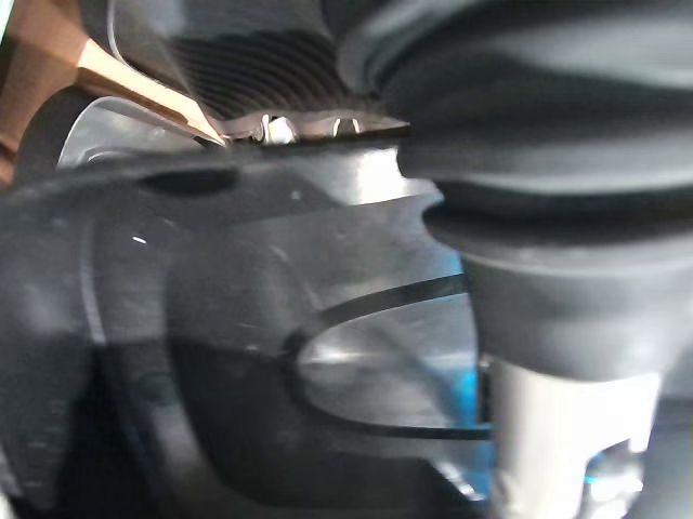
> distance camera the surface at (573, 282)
52 millimeters
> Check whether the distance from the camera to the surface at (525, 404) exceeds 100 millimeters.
no
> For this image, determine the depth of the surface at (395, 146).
91 millimeters
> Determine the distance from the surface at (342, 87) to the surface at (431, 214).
50 millimeters
